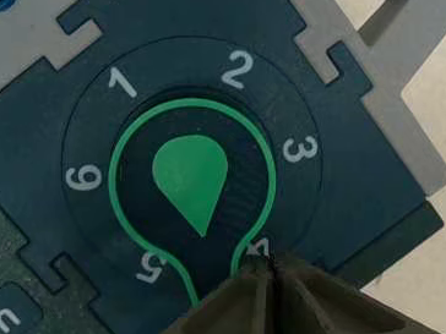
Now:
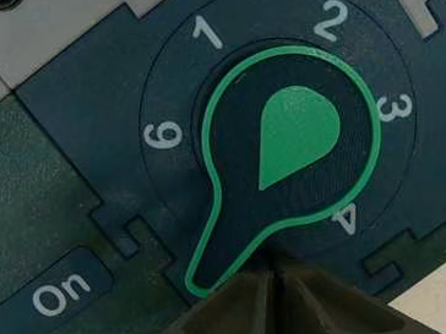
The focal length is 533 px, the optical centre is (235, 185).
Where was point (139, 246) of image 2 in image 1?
[65, 281]
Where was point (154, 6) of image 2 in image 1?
[72, 59]
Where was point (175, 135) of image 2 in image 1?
[95, 177]
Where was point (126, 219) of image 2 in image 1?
[53, 256]
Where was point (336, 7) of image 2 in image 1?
[242, 58]
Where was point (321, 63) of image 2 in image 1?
[218, 114]
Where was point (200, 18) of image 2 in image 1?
[115, 70]
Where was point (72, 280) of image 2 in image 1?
[3, 314]
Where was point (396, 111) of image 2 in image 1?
[302, 152]
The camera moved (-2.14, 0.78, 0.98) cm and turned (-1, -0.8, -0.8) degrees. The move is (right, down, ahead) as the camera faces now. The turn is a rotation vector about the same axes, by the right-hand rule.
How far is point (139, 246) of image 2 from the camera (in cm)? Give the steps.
In image 1: (65, 281)
Lens distortion: small
Corrected for the turn = (65, 281) rotated by (1, 0.8, 0.8) degrees = (72, 269)
Parallax in x = 72 - 139 = -67 px
Pixels from centre = 72 - 235 = -163 px
Depth = (focal length × move right - pixels from centre × move ahead) / parallax = (533 × (-2.14) - (-163) × 0.98) / (-67) = (-1140.62 - (-159.74)) / (-67) = -980.88 / (-67) = 14.6 cm
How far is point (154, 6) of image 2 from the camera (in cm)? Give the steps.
In image 1: (72, 59)
Lens distortion: small
Corrected for the turn = (72, 59) rotated by (1, 0.8, 0.8) degrees = (81, 47)
Parallax in x = 81 - 154 = -73 px
Pixels from centre = 81 - 235 = -154 px
Depth = (focal length × move right - pixels from centre × move ahead) / parallax = (533 × (-2.14) - (-154) × 0.98) / (-73) = (-1140.62 - (-150.92)) / (-73) = -989.7 / (-73) = 13.6 cm
